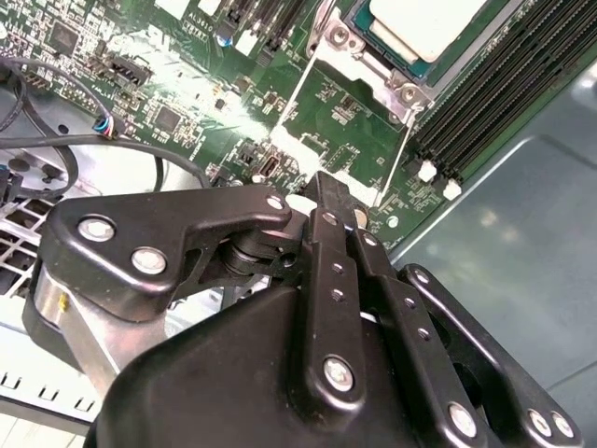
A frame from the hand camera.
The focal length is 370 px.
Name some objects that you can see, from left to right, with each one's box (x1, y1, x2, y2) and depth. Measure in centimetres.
1. green motherboard: [0, 0, 594, 248]; 18.6 cm
2. black cable: [0, 66, 27, 132]; 17.9 cm
3. black cable: [19, 97, 79, 200]; 19.5 cm
4. black cable: [153, 157, 164, 192]; 21.8 cm

